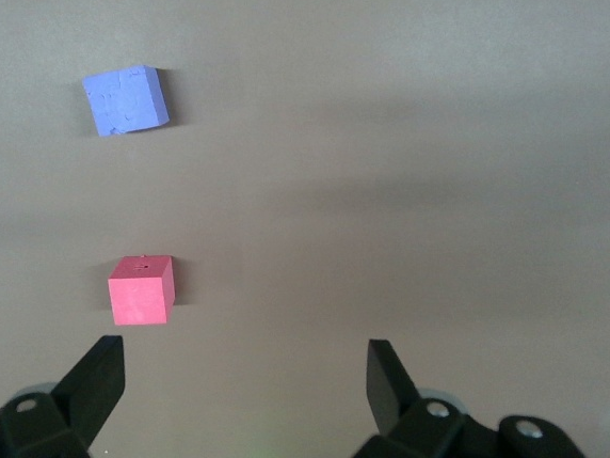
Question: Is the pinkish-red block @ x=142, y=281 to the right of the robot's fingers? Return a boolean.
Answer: False

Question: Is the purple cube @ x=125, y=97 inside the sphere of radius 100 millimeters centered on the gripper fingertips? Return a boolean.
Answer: False

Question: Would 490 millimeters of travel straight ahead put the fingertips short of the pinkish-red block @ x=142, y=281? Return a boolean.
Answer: False

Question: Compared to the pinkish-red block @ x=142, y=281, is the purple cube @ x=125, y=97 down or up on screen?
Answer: up

